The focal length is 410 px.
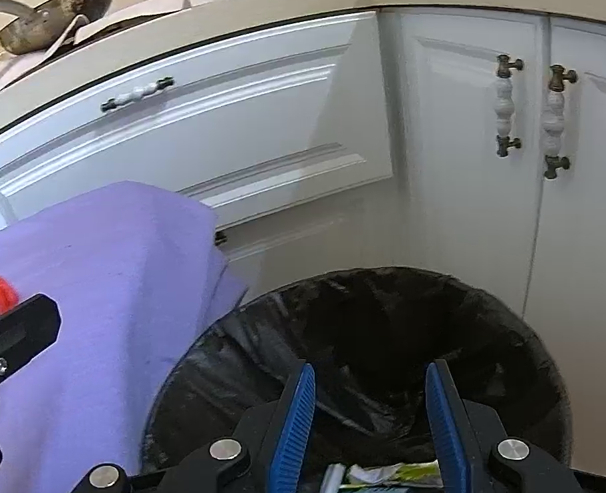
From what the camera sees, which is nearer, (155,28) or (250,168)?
(155,28)

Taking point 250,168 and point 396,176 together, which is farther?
point 396,176

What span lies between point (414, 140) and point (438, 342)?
0.46 meters

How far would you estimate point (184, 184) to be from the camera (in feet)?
2.14

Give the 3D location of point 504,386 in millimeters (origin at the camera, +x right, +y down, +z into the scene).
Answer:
(134, 95, 241)

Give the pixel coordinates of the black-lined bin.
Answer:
(509, 366)

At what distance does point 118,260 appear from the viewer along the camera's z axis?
10.88 inches

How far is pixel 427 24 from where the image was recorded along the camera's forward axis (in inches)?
19.79

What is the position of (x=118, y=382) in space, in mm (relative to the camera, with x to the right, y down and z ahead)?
(-99, 68, 191)

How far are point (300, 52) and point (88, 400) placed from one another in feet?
1.86

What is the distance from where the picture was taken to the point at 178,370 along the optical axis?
0.28 metres

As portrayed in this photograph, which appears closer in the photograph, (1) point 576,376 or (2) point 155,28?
(1) point 576,376

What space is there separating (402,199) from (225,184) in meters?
0.35

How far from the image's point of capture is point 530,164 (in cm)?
40.1

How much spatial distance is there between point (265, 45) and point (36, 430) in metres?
0.57

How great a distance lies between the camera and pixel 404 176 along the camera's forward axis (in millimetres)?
763

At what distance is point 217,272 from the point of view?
45.6 cm

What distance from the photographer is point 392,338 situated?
0.33 meters
